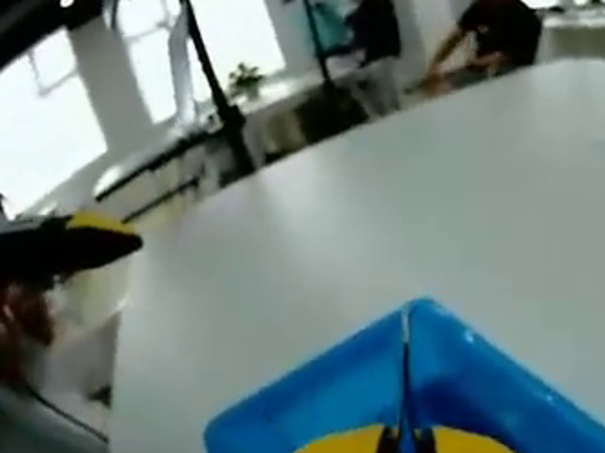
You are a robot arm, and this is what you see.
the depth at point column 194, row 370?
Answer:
Approx. 28.1 cm.
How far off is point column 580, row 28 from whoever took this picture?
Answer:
Approx. 208.2 cm.
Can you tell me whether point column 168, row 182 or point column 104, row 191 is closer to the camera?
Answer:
Point column 104, row 191.
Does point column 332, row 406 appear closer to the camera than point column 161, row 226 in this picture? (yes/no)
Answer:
Yes.
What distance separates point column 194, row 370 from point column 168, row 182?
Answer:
Approx. 362.5 cm.
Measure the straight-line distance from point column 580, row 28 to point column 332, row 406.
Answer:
Approx. 321.3 cm.
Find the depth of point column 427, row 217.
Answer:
Approx. 34.4 cm.
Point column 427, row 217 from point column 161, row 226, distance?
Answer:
Approx. 49.4 cm.
